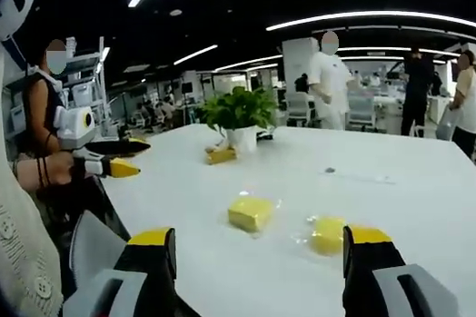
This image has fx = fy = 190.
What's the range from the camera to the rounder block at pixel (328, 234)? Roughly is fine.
32 cm
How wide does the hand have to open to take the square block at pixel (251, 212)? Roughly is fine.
10 cm
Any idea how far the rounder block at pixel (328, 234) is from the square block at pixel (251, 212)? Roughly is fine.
18 cm
